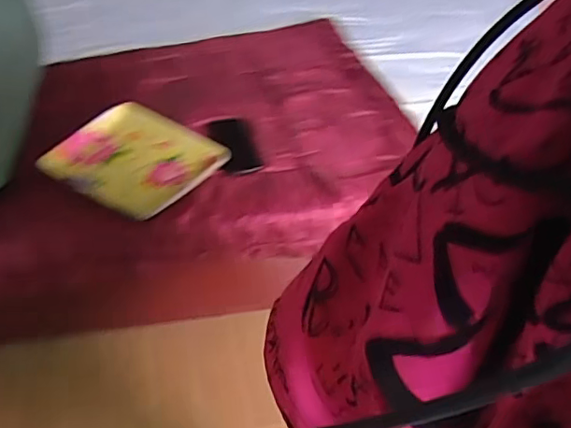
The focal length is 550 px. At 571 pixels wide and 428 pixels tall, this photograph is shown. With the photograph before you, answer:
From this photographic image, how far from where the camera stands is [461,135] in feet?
0.73

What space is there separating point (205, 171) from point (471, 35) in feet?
2.94

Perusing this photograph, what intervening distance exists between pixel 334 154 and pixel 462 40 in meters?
0.61

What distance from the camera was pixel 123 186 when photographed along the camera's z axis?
979mm

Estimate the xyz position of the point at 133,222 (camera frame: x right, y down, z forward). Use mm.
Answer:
(-260, 15, 904)

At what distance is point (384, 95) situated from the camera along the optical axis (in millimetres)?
1263

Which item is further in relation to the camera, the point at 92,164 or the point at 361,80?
the point at 361,80

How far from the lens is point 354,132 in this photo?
117.0 cm

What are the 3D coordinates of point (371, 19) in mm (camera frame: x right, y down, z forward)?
(230, -543, 1564)

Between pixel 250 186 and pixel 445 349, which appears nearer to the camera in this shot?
pixel 445 349

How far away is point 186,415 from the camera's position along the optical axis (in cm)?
112.3

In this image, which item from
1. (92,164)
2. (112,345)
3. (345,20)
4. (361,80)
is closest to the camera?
(92,164)

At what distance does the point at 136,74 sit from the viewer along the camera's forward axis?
126.3 cm

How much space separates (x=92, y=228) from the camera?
2.933 ft

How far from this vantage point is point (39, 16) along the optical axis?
1442mm

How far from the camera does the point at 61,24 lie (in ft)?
4.79

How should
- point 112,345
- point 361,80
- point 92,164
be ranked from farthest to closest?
point 361,80, point 112,345, point 92,164

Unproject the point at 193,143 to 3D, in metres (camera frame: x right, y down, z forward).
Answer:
(-0.186, -0.142, 1.080)

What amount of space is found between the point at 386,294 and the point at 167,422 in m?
0.99

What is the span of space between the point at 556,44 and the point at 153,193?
0.85 meters

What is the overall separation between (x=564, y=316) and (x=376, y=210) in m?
0.11

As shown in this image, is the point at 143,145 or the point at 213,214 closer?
the point at 213,214

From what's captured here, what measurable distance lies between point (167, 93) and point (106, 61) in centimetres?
21.2
